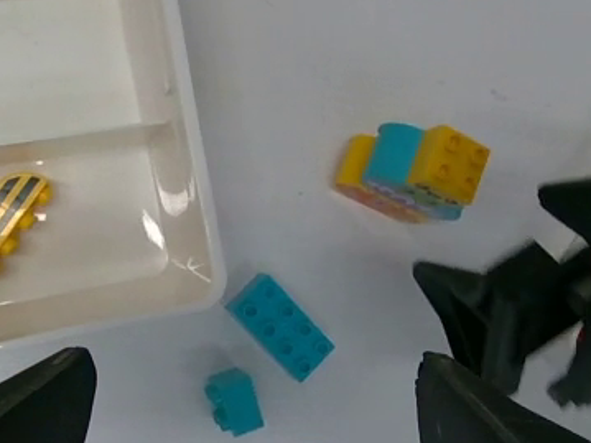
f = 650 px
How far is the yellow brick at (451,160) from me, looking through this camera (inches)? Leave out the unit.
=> 13
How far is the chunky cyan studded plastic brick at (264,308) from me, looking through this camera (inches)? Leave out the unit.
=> 15
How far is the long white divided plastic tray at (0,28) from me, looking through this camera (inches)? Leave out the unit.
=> 14
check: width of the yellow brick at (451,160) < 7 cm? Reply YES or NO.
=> YES
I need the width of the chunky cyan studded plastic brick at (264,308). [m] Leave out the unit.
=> 0.03
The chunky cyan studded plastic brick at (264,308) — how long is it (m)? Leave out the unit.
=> 0.06
